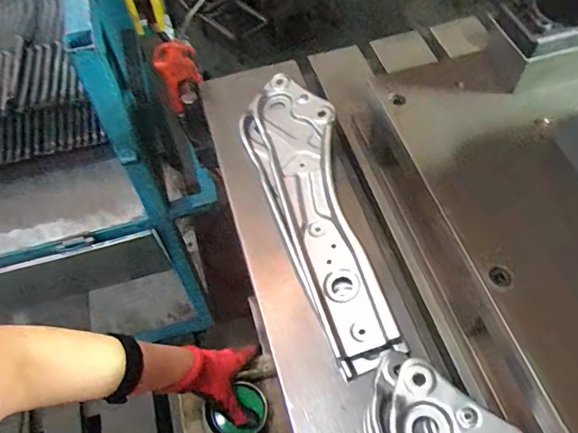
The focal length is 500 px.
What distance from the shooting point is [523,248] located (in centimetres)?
61.4

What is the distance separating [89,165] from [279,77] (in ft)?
1.79

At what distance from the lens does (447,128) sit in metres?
0.61

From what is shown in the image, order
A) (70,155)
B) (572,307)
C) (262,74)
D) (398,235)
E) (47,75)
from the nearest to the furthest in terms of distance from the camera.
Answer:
(572,307)
(398,235)
(262,74)
(47,75)
(70,155)

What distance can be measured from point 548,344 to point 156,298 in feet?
3.79

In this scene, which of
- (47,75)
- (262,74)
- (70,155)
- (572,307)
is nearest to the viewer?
(572,307)

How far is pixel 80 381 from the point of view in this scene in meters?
0.49

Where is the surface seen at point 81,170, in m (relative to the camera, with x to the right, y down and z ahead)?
(-0.456, -0.101, 1.100)

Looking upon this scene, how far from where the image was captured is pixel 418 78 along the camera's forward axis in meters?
0.62

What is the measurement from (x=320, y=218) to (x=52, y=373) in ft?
1.14

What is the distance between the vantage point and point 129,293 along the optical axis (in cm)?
149.7

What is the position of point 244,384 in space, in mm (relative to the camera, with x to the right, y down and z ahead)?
(-58, 219, 654)

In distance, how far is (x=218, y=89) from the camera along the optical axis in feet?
2.81

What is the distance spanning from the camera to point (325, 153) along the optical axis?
2.239 feet

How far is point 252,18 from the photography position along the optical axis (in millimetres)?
2649

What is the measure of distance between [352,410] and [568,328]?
287 millimetres

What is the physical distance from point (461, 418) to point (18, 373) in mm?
408

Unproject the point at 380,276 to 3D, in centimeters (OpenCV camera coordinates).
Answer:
(14.0, 9.1, 76.1)

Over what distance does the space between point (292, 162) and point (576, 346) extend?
16.66 inches

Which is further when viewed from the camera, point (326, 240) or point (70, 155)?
point (70, 155)

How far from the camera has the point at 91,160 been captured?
1.09 m

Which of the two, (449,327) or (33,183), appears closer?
(449,327)

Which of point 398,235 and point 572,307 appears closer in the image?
point 572,307
